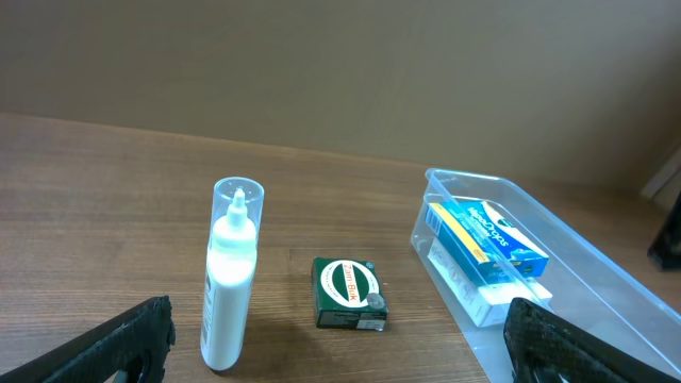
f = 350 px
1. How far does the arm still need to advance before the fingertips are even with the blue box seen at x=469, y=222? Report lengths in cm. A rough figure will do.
25 centimetres
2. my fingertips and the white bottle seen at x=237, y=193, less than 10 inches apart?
yes
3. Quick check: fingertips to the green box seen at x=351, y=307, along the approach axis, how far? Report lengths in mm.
155 millimetres
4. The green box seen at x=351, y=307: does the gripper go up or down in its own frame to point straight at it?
down
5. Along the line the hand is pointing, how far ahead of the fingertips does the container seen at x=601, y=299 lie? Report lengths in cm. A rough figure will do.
18 centimetres
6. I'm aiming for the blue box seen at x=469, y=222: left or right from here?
right
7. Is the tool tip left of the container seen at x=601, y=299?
yes
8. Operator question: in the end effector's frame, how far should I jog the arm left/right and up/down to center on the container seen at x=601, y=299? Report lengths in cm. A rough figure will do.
right by 25 centimetres, then down by 16 centimetres
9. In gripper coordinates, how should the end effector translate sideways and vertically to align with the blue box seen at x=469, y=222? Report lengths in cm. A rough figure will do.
right by 14 centimetres, then down by 12 centimetres
